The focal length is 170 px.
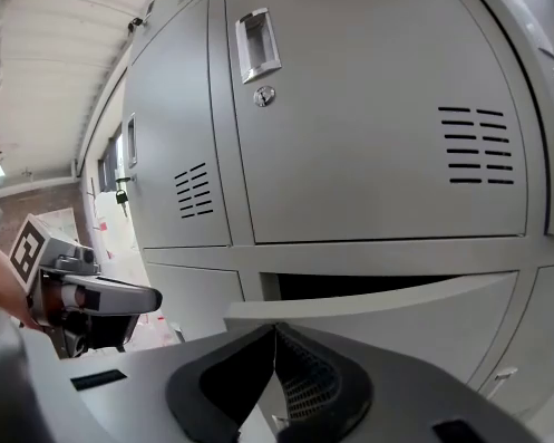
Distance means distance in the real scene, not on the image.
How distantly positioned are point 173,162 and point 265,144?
0.147 metres

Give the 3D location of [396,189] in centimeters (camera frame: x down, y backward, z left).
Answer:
(-2.6, -11.2, -9.0)

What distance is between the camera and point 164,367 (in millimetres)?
44

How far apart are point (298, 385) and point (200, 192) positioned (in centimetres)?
21.0

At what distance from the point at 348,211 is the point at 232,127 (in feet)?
0.462

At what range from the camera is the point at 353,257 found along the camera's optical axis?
0.133 metres

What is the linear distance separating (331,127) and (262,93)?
77mm

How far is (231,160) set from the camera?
0.170 meters

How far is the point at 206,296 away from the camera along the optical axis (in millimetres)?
227

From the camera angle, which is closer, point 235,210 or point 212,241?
point 235,210

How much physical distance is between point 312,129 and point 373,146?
5.1 cm

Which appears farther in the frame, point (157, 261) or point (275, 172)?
point (157, 261)

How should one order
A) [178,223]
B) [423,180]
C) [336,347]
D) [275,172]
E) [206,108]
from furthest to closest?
[178,223], [206,108], [275,172], [423,180], [336,347]

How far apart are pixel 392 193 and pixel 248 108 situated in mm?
152

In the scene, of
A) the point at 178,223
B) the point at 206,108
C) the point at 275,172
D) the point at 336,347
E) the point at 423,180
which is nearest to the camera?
the point at 336,347

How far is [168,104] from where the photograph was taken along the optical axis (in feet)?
0.660

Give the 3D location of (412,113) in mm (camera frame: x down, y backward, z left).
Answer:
(-85, -97, -102)

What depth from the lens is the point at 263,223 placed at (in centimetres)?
16.6

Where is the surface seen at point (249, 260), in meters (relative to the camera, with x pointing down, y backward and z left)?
(0.043, -0.180, 0.031)

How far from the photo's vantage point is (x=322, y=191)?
137mm

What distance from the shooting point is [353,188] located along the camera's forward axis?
0.126 meters

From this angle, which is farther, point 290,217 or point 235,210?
point 235,210

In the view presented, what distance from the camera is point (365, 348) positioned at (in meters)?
0.060
